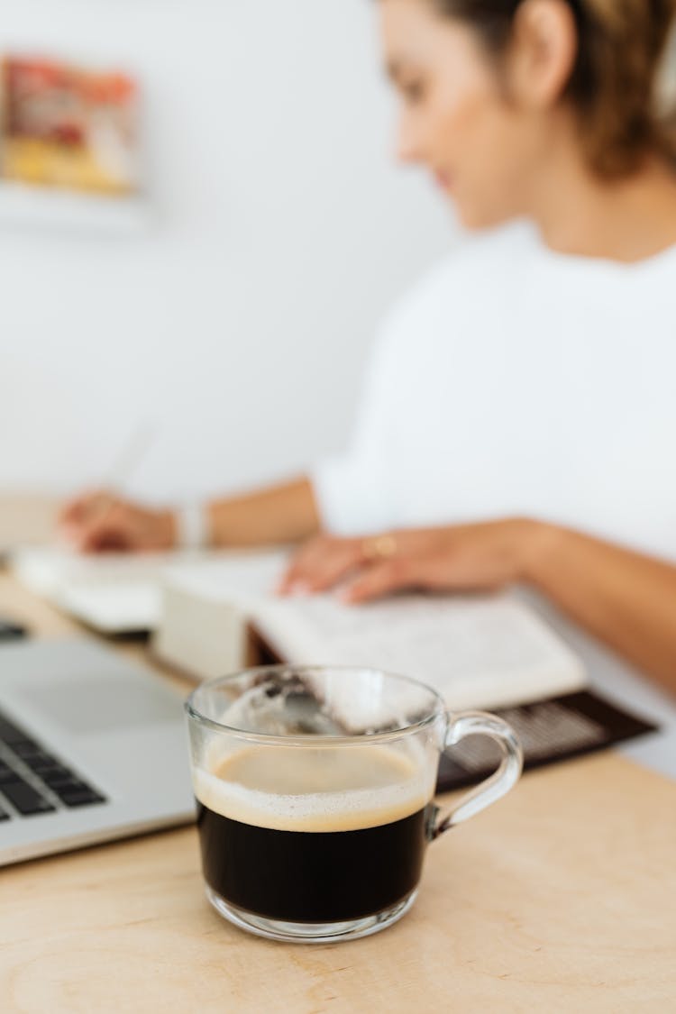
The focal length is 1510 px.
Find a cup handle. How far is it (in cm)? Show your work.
Location: (488, 784)
Opposite edges: (438, 836), (497, 716)
Size in pixels = √((497 - 438)² + (836 - 716)²) = 134 px
Real size ≈ 4.9 cm
Depth = focal length × real size / size in pixels = 1510 × 4.9 / 134 = 55.2 cm
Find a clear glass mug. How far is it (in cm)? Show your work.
Location: (325, 796)
Opposite edges: (204, 857), (487, 714)
Size in pixels = √((487 - 204)² + (857 - 714)²) = 317 px
Real size ≈ 11.0 cm
Depth = focal length × real size / size in pixels = 1510 × 11.0 / 317 = 52.4 cm
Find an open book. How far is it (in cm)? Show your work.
Location: (366, 634)
Opposite edges: (162, 605), (581, 665)
Size in pixels = √((581 - 162)² + (665 - 605)²) = 423 px
Real size ≈ 21.0 cm
Depth = focal length × real size / size in pixels = 1510 × 21.0 / 423 = 75.0 cm
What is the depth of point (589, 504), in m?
0.957
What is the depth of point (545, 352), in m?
1.049
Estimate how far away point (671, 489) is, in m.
0.912
